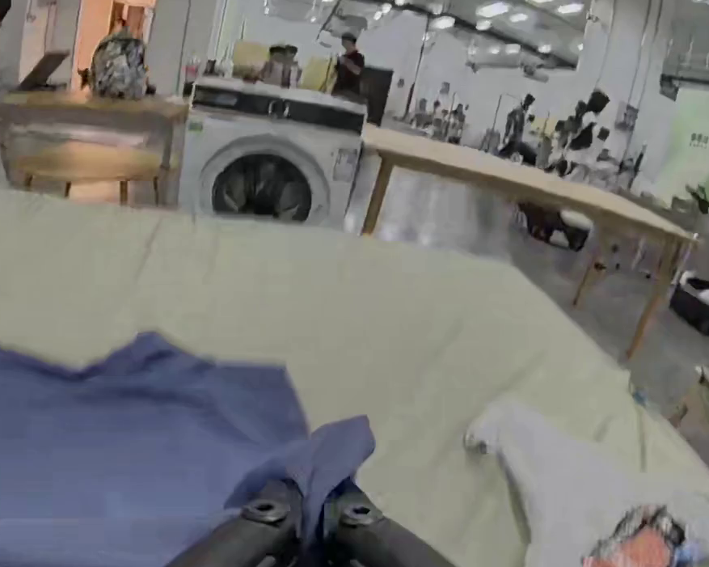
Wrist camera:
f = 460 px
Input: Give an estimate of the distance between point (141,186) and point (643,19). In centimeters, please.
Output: 696.7 cm
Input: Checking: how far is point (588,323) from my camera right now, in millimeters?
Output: 2629 mm
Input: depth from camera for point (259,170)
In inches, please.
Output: 60.1 in
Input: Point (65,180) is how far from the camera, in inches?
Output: 57.9 in
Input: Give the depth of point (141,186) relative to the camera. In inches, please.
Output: 67.4 in
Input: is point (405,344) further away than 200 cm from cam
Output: no
